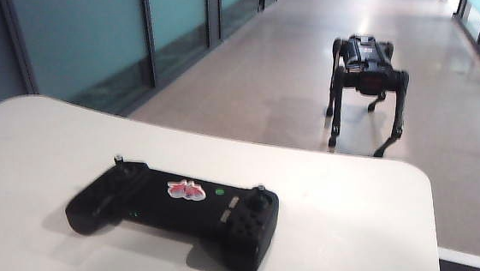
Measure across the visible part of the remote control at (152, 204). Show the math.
True size ≈ 20.7 cm
Endpoints: (86, 187), (272, 235)
Size in the image = √((272 − 86)² + (235 − 187)²) = 192 px
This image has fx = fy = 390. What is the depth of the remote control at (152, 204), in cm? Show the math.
Depth = focal length × true size ÷ size in the image = 390 × 20.7 ÷ 192 = 42.0 cm
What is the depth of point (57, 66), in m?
1.663
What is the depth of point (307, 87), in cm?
264.1
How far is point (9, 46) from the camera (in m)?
1.428
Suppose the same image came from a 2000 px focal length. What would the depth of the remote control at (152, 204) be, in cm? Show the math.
Depth = focal length × true size ÷ size in the image = 2000 × 20.7 ÷ 192 = 215.6 cm
